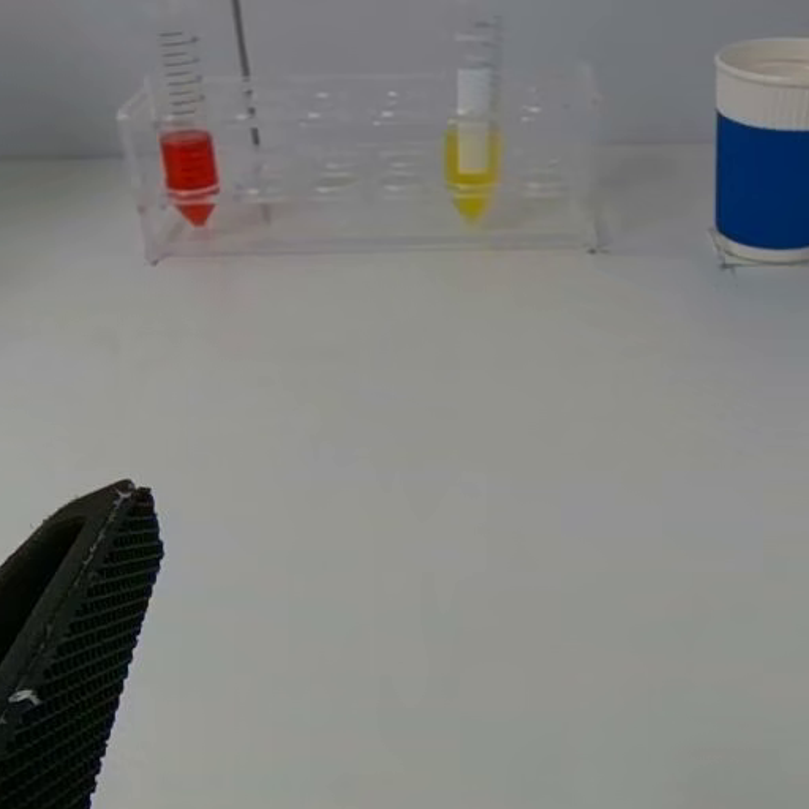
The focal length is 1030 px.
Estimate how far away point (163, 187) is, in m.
0.539
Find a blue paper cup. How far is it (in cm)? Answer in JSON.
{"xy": [793, 94], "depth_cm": 45.6}
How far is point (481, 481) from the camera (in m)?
0.376
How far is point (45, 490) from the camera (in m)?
0.377
